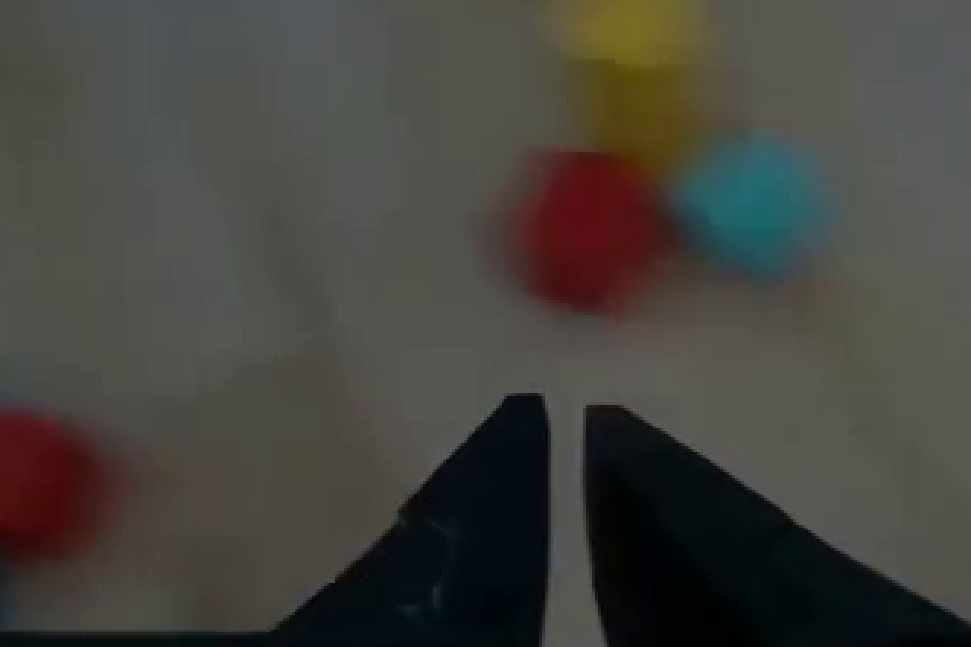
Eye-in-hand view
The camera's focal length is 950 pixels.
The blue rounded block at (750, 193) is approximately 3.8 cm in width.
Taking depth into account, the red block at (13, 491) and the yellow bin at (628, 18) are 19.0 cm apart.
